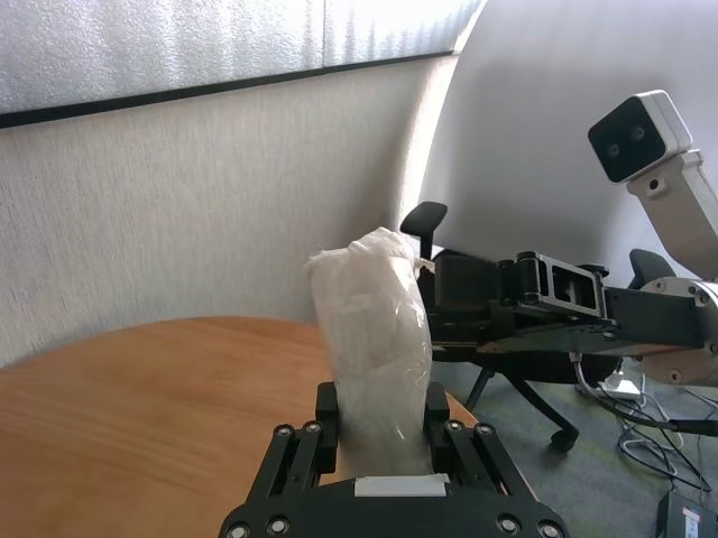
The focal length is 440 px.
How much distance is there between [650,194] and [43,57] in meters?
0.49

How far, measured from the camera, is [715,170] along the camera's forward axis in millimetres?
948

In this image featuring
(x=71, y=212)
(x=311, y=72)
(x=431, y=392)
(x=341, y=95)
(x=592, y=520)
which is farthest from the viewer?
(x=592, y=520)

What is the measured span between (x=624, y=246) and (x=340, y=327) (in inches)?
45.31

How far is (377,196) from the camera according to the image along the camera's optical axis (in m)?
1.19

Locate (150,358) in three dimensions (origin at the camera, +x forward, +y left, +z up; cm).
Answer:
(48.3, 22.4, -9.3)

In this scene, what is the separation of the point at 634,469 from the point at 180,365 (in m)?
1.44

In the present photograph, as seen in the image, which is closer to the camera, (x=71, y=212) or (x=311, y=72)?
(x=71, y=212)

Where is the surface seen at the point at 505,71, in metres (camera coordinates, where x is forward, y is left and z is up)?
(1.114, -0.386, 0.516)

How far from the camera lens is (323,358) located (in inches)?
19.67

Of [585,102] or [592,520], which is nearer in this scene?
[585,102]

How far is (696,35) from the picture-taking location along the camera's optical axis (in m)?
0.90

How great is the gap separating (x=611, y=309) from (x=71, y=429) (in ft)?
1.46

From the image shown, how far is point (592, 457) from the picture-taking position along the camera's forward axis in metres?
1.36

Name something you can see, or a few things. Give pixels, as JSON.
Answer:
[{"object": "small white label", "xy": [398, 485]}]

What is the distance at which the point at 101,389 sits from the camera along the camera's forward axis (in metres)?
0.44

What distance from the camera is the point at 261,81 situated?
63.1cm

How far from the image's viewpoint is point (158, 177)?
555 mm
